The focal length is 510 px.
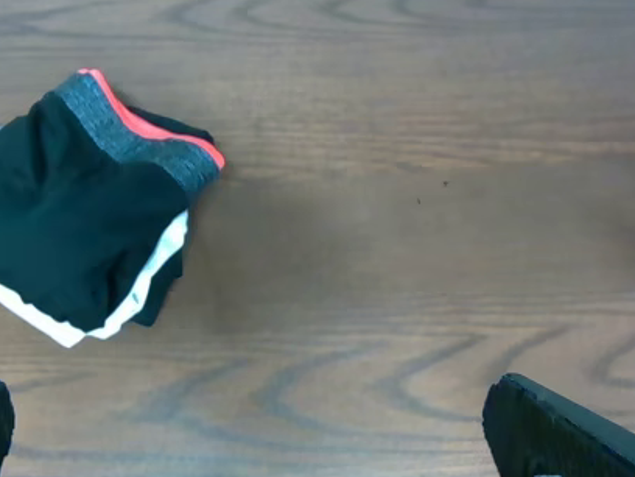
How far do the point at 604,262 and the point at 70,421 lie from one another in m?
0.531

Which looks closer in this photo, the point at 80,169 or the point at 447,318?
the point at 80,169

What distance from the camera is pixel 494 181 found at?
56.9cm

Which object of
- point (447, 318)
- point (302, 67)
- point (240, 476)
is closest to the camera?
point (240, 476)

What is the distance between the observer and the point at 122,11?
60.4 centimetres

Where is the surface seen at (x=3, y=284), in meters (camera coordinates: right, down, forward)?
(-0.225, 0.033, 0.338)

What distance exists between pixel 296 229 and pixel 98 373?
0.757 feet

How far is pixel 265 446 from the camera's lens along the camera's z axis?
0.432 metres

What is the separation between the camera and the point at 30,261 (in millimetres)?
328

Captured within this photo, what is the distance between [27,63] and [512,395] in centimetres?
64.3

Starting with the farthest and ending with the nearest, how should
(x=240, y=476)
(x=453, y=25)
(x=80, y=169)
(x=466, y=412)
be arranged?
(x=453, y=25) > (x=466, y=412) > (x=240, y=476) > (x=80, y=169)

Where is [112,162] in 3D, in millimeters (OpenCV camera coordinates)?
(-168, -62, 395)

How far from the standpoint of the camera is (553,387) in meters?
0.487

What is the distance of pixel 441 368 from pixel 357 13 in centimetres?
44.1

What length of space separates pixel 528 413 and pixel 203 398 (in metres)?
0.392

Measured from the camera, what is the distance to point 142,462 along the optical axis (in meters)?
0.412

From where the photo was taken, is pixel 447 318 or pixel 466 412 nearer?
pixel 466 412

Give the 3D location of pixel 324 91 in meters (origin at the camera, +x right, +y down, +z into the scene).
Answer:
(0.007, -0.172, 0.590)

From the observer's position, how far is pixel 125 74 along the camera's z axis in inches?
22.27

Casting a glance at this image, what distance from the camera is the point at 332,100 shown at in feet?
1.921

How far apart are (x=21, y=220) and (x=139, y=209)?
83 millimetres

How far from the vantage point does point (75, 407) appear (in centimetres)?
42.0

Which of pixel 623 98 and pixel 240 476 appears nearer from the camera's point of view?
pixel 240 476
